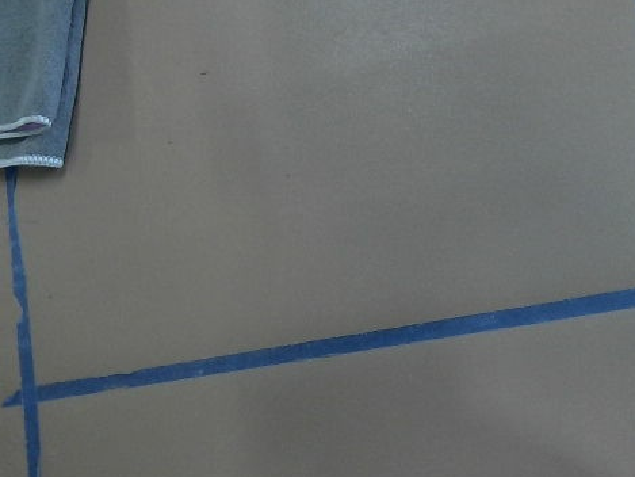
is point (385, 198) further away than 200 mm from cam
Write 1 for yes and 0 for no. 1
Camera distance of point (413, 86)? Use mm. 364 mm
Can you tell how far point (104, 267) is from the camera? Use mm. 394 mm
